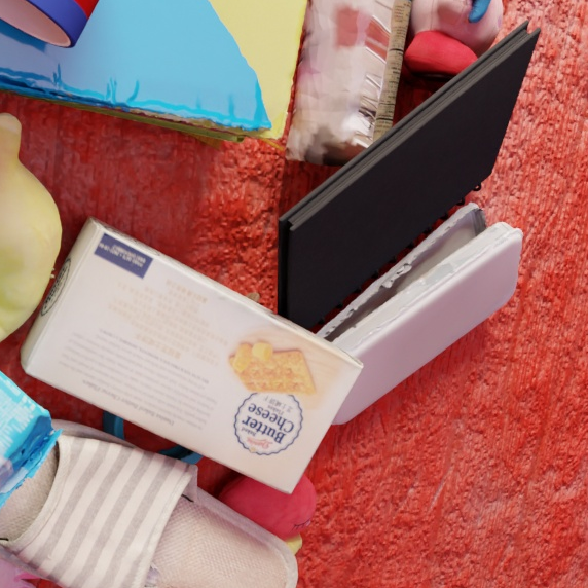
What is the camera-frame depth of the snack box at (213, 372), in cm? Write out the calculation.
Edges: (49, 290), (328, 430)
Real span parallel to the image plane ≈ 20.9 cm
Apparent span = sqrt((328 - 49)^2 + (430 - 290)^2) = 312 px
Focal length ≈ 940 px
Distance from the camera = focal length * real span / apparent span = 940 * 20.9 / 312 = 63.0 cm
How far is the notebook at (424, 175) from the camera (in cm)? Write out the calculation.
Edges: (278, 257), (539, 33)
Real span parallel to the image plane ≈ 24.8 cm
Apparent span = sqrt((539 - 278)^2 + (257 - 33)^2) = 344 px
Distance from the camera = focal length * real span / apparent span = 940 * 24.8 / 344 = 67.8 cm
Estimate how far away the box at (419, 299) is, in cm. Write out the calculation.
Edges: (335, 417), (520, 258)
Real span parallel to the image plane ≈ 19.4 cm
Apparent span = sqrt((520 - 335)^2 + (417 - 258)^2) = 244 px
Distance from the camera = focal length * real span / apparent span = 940 * 19.4 / 244 = 74.7 cm
